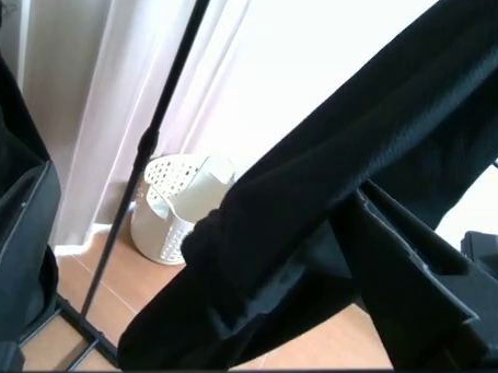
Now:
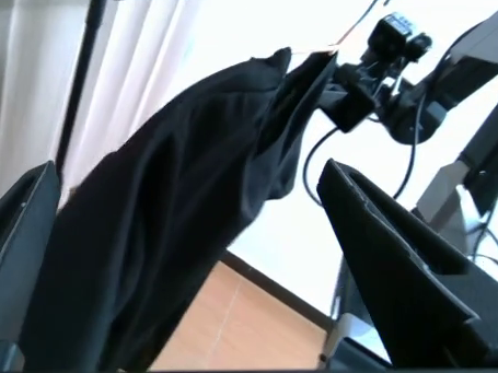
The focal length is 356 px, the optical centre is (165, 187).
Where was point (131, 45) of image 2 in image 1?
[215, 14]
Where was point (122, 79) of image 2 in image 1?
[201, 50]
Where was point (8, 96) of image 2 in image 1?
[101, 54]
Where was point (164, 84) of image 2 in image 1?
[236, 63]
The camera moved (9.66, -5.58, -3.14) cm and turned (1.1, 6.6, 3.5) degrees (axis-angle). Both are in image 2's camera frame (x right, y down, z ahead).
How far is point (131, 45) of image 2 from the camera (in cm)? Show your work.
In image 1: (215, 14)
Lens distortion: small
Without the rotation = (215, 14) rotated by (-1.1, -6.6, -3.5) degrees = (163, 22)
Disparity in x = 163 − 131 = 32 px
Pixels from centre = 163 − 165 = -2 px
Depth = (focal length × move right − pixels from centre × move ahead) ÷ disparity = (356 × 9.66 − (-2) × (-3.14)) ÷ 32 = (3438.96 − 6.28) ÷ 32 = 3432.68 ÷ 32 = 107.3 cm
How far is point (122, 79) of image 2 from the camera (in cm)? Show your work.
In image 1: (201, 50)
Lens distortion: small
Without the rotation = (201, 50) rotated by (-1.1, -6.6, -3.5) degrees = (152, 58)
Disparity in x = 152 − 122 = 30 px
Pixels from centre = 152 − 165 = -13 px
Depth = (focal length × move right − pixels from centre × move ahead) ÷ disparity = (356 × 9.66 − (-13) × (-3.14)) ÷ 30 = (3438.96 − 40.82) ÷ 30 = 3398.14 ÷ 30 = 113.3 cm
